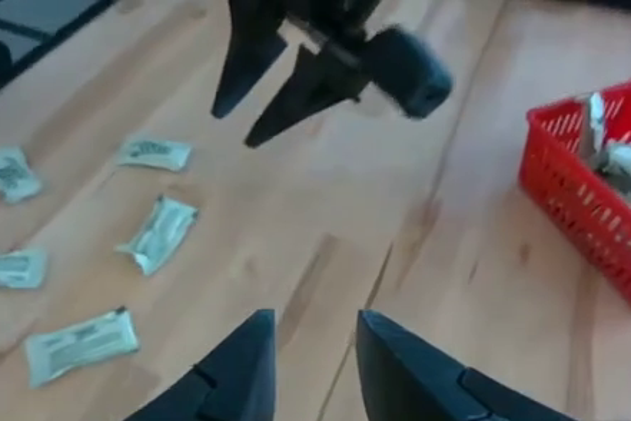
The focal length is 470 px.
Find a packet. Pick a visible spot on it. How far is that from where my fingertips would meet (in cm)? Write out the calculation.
Where the fingertips would meet: at (327, 335), depth ≈ 10.9 cm
Packet: at (63, 350), depth ≈ 26.4 cm
Ahead = object depth − fingertip depth = 26.4 − 10.9 = 15.5 cm
Right of the fingertips ≈ -13.5 cm
Down from the fingertips ≈ 3.5 cm
Total distance = √(ahead² + right² + down²) = √(15.5² + (-13.5)² + 3.5²) = 20.9 cm
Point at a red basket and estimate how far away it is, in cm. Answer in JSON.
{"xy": [623, 245], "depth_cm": 27.4}
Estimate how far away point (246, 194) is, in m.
0.338
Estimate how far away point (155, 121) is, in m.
0.383
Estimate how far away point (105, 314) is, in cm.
28.0
